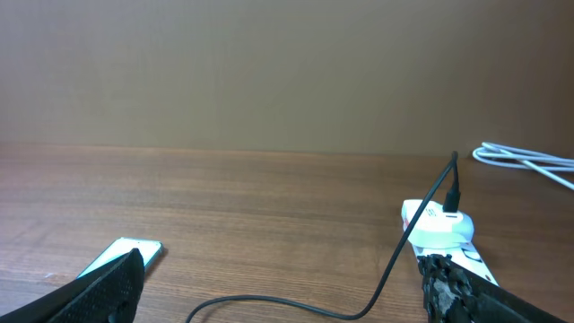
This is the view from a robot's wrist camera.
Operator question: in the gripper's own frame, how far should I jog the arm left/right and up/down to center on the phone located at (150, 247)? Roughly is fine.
Go 17 cm left and 18 cm down.
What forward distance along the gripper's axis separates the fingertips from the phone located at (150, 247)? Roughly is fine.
21 cm in the pointing direction.
